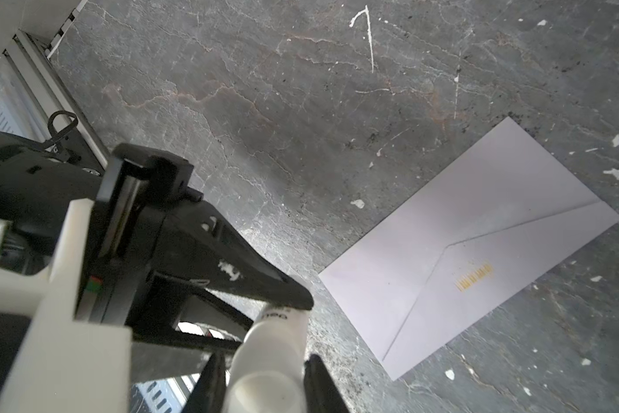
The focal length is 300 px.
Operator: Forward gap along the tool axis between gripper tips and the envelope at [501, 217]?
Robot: About 158 mm.
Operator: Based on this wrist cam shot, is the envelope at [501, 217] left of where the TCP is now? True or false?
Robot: False.
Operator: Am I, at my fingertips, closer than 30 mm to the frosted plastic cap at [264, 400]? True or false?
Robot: True.
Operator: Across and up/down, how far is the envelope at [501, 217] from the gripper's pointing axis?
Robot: Right by 206 mm and down by 41 mm.
